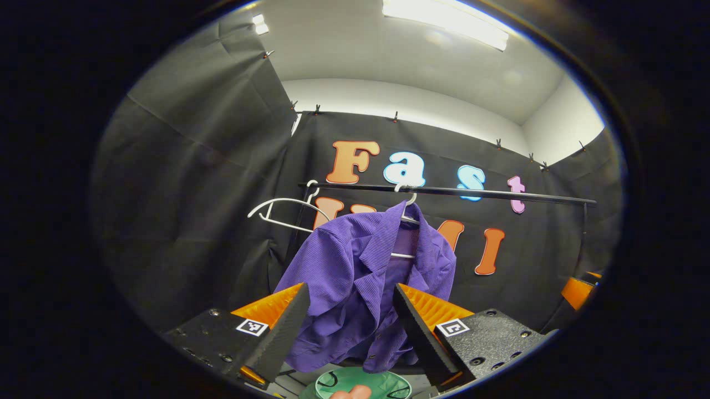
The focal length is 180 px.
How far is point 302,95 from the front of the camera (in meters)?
1.962

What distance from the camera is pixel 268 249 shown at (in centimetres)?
86.3

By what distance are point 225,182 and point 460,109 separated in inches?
103.35

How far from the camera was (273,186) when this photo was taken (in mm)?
969

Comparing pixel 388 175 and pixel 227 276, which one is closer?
pixel 227 276

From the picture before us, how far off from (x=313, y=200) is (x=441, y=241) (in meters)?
0.697

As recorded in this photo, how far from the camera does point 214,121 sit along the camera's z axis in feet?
1.421

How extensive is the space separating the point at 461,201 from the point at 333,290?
2.779 feet

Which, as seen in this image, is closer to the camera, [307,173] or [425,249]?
[425,249]

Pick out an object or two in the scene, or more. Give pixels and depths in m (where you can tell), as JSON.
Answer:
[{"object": "empty white hanger", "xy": [283, 210]}, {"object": "green laundry hamper", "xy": [383, 382]}, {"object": "black rail", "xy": [499, 194], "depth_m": 0.313}]

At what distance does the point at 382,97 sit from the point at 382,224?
216.4 cm

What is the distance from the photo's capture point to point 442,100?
5.848ft

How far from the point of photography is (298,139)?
1083mm

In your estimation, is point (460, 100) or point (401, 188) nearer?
point (401, 188)

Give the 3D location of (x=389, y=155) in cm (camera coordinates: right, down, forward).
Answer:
(20.5, -29.9, 96.2)

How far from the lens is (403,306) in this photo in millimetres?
112

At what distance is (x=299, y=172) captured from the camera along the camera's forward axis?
40.09 inches

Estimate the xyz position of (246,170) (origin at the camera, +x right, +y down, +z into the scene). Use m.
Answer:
(-0.514, -0.171, 0.731)
